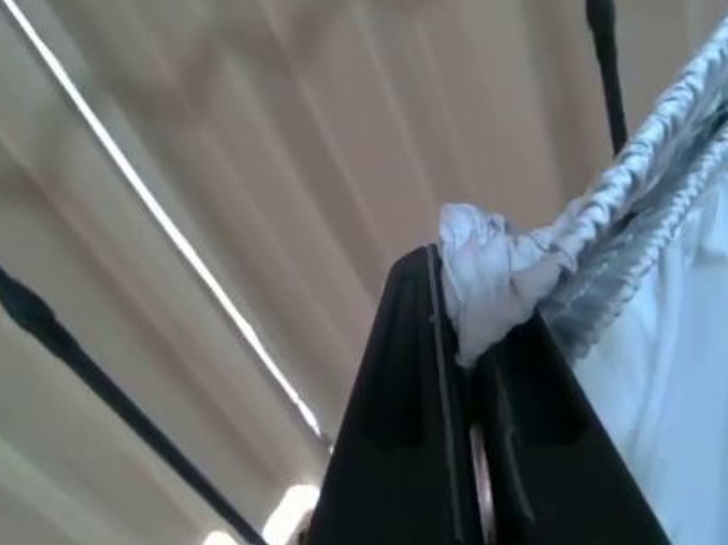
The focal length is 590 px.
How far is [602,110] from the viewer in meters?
1.114

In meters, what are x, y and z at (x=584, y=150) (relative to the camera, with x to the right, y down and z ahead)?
(0.426, -0.237, 1.141)

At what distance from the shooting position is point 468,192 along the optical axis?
3.641ft

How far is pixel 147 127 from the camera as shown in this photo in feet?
2.754

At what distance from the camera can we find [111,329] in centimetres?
98.4

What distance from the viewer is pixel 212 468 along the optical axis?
118.3 cm

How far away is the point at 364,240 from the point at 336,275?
77 mm

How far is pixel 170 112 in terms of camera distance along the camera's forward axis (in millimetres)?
861

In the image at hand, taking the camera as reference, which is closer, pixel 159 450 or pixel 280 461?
pixel 159 450

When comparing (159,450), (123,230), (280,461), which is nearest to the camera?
(159,450)

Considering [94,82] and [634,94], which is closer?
[94,82]

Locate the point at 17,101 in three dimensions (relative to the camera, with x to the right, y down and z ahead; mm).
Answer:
(-432, -213, 784)

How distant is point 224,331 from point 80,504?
444 mm

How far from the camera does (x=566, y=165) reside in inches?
43.51

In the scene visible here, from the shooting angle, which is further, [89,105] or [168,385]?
[168,385]

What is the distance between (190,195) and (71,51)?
23.5 centimetres

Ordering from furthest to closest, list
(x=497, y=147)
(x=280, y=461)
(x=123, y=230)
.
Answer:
(x=280, y=461), (x=497, y=147), (x=123, y=230)

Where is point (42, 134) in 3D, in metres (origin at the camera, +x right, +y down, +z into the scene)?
(-0.415, -0.179, 0.810)

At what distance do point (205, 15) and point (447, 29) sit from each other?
0.370m

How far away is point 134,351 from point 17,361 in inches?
6.57

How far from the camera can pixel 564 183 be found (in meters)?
1.110

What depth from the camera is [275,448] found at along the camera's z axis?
4.041 ft

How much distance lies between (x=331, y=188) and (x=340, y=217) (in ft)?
0.169
